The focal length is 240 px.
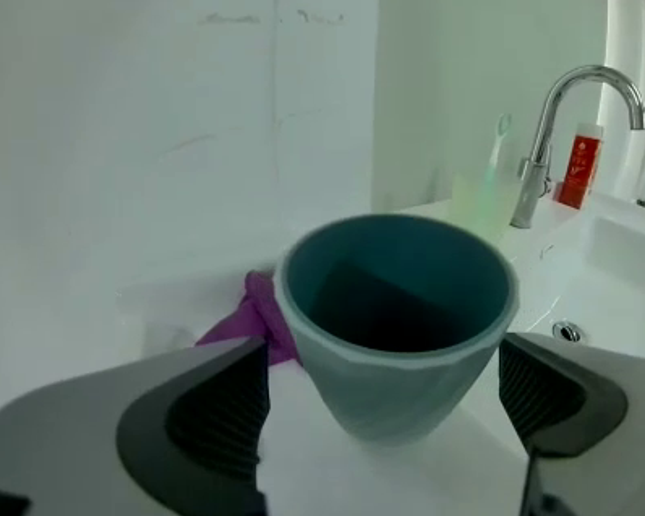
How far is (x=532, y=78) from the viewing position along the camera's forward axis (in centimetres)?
39.0

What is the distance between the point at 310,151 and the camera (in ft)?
0.705

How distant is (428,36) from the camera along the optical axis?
29.9cm

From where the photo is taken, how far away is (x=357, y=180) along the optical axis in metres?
0.242

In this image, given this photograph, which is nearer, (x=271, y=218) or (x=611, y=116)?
(x=271, y=218)

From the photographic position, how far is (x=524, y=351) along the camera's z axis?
0.087 metres

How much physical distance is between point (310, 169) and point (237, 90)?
0.093m

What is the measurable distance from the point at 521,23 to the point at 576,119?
61.3 cm

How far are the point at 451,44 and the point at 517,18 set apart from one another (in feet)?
0.929

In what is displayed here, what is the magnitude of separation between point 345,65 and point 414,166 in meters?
0.288

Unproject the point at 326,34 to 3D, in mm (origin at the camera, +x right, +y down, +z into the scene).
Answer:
(-10, -190, 164)

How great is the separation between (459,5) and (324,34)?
15.64 inches

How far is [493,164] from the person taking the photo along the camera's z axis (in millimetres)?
216

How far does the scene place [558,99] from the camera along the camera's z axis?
0.600 ft

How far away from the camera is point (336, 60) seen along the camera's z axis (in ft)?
0.585

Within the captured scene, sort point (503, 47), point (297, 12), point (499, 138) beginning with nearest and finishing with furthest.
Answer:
point (297, 12) < point (499, 138) < point (503, 47)

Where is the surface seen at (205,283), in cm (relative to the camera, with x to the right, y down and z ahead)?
(-11.0, 2.5, 23.6)

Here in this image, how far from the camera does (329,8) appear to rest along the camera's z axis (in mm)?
152

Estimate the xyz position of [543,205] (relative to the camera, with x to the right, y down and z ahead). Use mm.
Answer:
(472, -102, 378)

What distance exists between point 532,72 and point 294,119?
0.716 meters

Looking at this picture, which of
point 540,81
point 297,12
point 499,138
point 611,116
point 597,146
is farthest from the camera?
point 611,116

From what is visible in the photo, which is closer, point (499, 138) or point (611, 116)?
point (499, 138)
